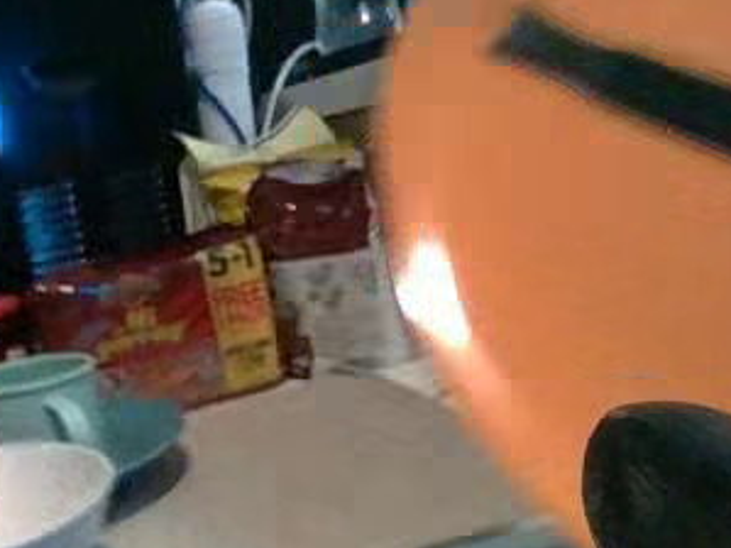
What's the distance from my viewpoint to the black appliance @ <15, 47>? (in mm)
about 863 millimetres
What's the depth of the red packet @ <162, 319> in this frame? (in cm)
about 72.9 centimetres
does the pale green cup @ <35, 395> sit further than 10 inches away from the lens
yes
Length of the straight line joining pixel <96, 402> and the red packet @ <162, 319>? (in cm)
about 17.9 centimetres
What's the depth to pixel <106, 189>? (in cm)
about 90.3 centimetres
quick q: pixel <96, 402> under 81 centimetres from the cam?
yes
